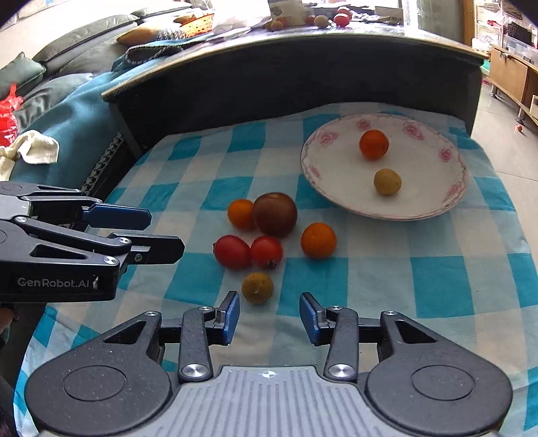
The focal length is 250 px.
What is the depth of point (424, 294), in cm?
16.8
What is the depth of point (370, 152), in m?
0.249
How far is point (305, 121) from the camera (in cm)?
32.8
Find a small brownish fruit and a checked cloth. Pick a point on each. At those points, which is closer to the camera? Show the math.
Small brownish fruit: pixel (257, 288), depth: about 19.2 cm
Checked cloth: pixel (437, 279), depth: about 17.1 cm
Compare the depths: 17.1 < 19.2
Closer to the camera: checked cloth
